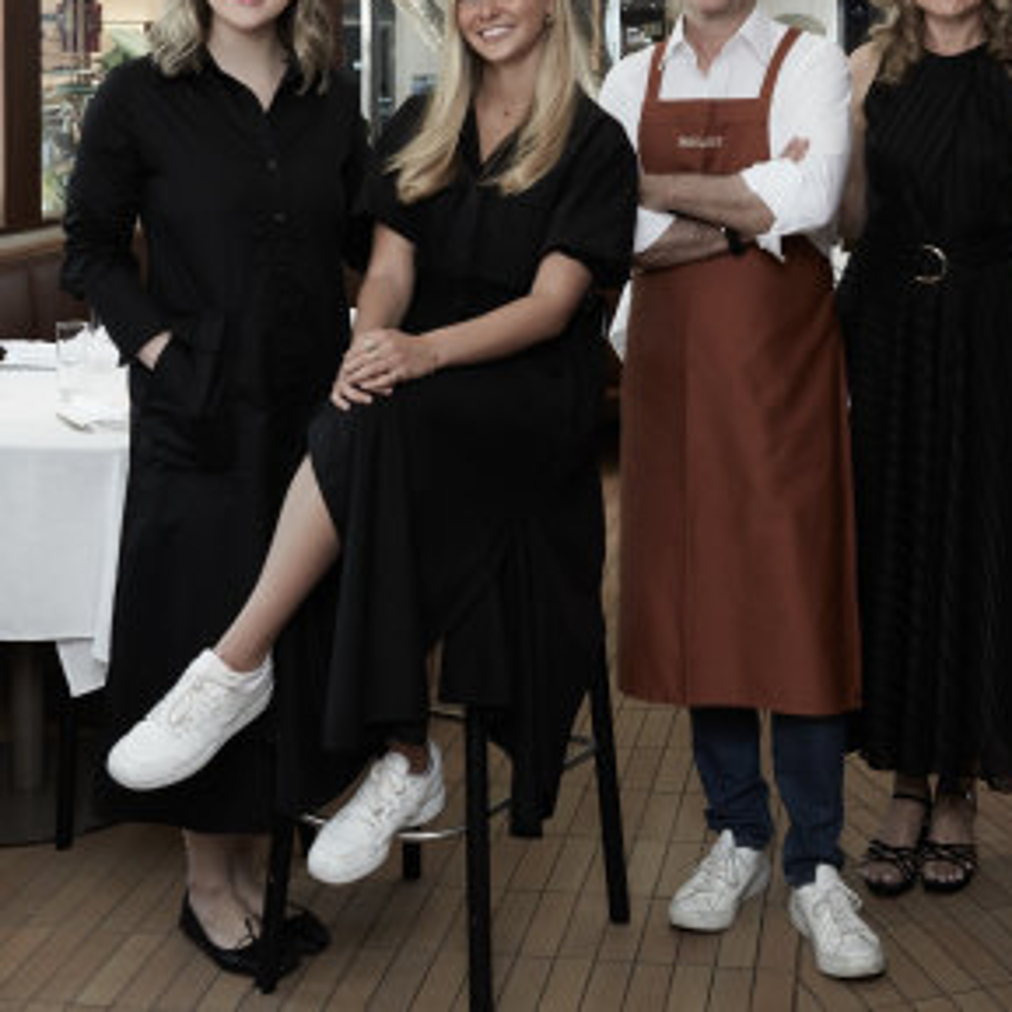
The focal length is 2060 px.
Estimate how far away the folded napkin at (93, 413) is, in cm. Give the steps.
Endpoints: (56, 411), (129, 417)
Physical size: about 13.5 cm
Apparent size = sqrt((129 - 56)^2 + (417 - 411)^2) = 73 px
Distance = focal length * physical size / apparent size = 2060 * 13.5 / 73 = 381.0 cm
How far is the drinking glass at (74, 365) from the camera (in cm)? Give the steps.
Endpoints: (71, 320), (71, 398)
Physical size: about 16.6 cm
Apparent size = 398 - 320 = 78 px
Distance = focal length * physical size / apparent size = 2060 * 16.6 / 78 = 438.4 cm
